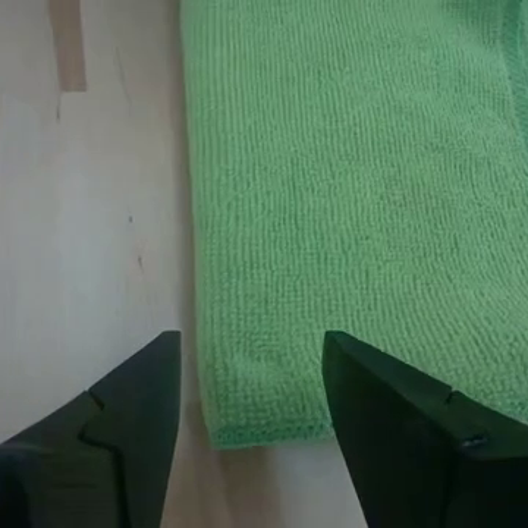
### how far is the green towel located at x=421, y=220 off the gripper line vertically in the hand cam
up by 0.016 meters

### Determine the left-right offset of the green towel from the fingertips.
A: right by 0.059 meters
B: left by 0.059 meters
A: right by 0.059 meters

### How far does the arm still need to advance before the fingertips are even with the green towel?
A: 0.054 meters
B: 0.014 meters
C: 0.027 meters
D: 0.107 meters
A: 0.054 meters

